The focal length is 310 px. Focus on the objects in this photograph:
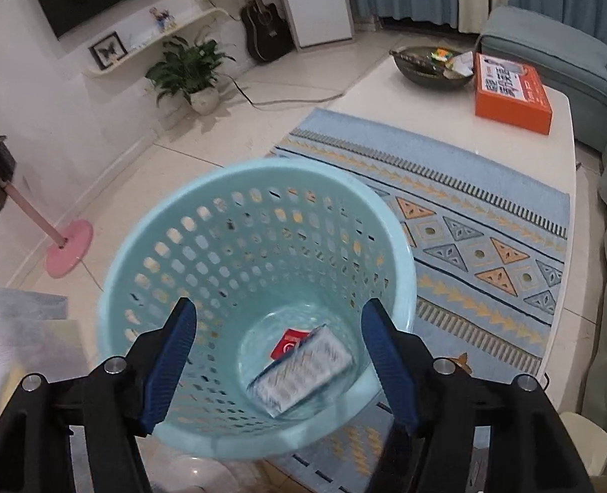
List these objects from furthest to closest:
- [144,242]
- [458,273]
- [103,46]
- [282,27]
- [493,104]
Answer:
[282,27], [103,46], [493,104], [458,273], [144,242]

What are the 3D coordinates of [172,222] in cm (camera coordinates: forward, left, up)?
(30.5, 13.8, 2.4)

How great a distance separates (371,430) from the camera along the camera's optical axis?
13.88 inches

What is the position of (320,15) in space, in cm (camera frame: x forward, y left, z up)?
(183.0, -16.2, 171.2)

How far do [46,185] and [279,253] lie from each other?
5.333ft

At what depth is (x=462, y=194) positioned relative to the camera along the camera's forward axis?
0.539 meters

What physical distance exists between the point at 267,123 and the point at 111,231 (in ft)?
3.207

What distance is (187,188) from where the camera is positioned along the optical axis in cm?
30.3

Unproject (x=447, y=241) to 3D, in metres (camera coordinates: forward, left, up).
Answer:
(0.490, -0.247, 0.007)

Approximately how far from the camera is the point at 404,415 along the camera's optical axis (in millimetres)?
72

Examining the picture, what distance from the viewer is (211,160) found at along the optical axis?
143.2 cm

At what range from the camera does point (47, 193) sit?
1.239m

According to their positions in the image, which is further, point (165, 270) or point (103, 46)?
point (103, 46)

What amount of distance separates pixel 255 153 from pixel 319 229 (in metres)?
1.166

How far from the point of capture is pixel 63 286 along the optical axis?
1150mm

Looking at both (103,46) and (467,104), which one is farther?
(103,46)

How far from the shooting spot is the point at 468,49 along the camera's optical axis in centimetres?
171.9

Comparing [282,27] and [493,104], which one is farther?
[282,27]

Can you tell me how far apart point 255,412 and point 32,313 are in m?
0.276

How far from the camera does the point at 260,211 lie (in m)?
0.338

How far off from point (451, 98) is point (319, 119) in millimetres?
389

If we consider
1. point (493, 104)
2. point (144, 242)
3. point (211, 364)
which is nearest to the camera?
point (144, 242)

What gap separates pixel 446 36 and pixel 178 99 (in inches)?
83.81
